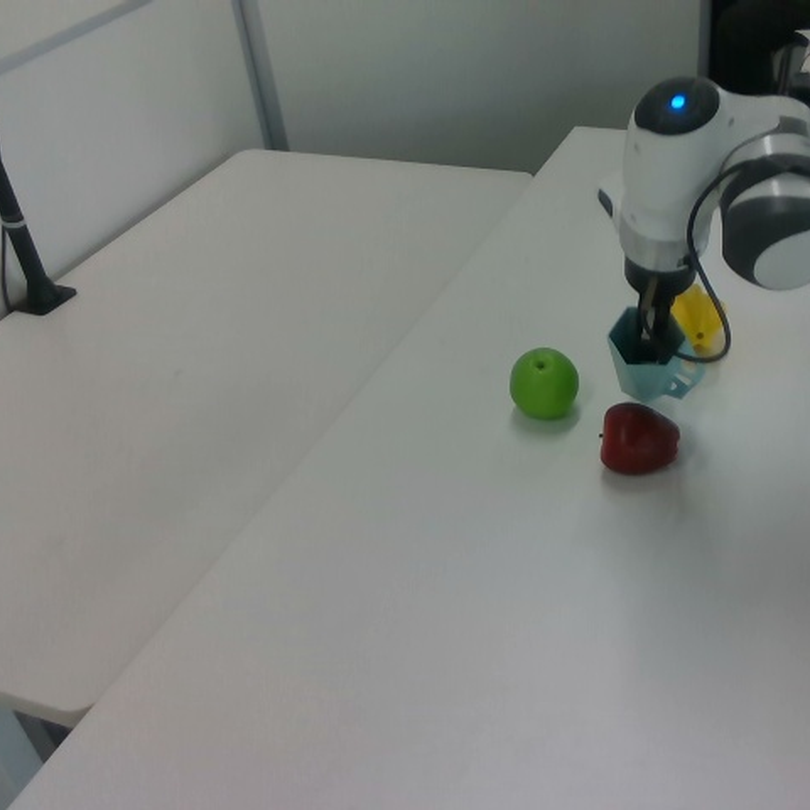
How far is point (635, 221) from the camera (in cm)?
94.9
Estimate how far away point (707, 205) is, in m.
0.940
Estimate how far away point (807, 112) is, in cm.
90.0
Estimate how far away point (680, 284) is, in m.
1.022
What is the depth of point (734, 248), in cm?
86.4
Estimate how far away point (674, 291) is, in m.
1.027
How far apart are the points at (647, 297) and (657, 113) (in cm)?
22.7
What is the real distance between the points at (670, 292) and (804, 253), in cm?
20.5
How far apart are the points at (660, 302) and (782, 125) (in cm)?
22.7
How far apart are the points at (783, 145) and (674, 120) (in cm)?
9.8
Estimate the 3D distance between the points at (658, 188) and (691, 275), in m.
0.154
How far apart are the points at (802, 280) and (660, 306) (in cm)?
20.5
